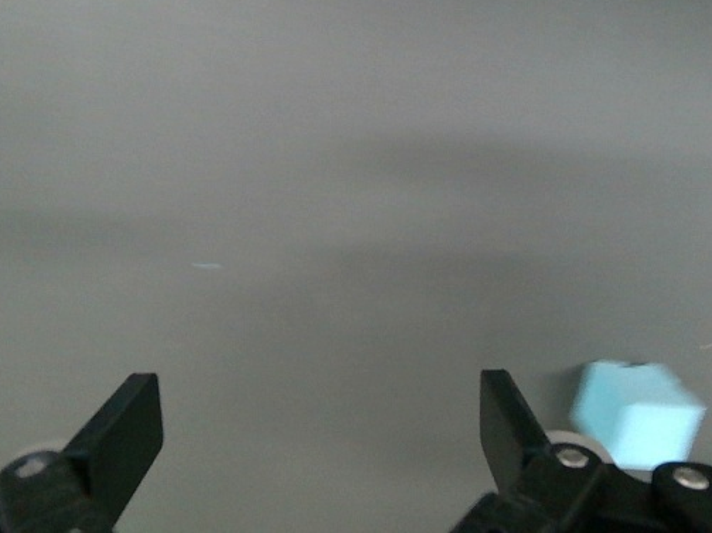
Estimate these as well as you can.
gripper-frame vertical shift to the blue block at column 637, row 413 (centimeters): down 12.5
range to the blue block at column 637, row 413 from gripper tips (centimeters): 35.6
